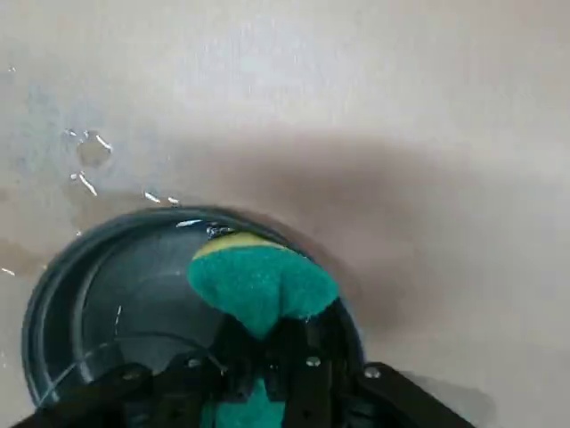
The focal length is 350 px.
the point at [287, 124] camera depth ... 6.3 inches
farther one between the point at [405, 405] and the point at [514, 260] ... the point at [514, 260]
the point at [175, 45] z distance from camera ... 6.1 inches
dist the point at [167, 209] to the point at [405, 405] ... 4.8 inches
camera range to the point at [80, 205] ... 6.9 inches
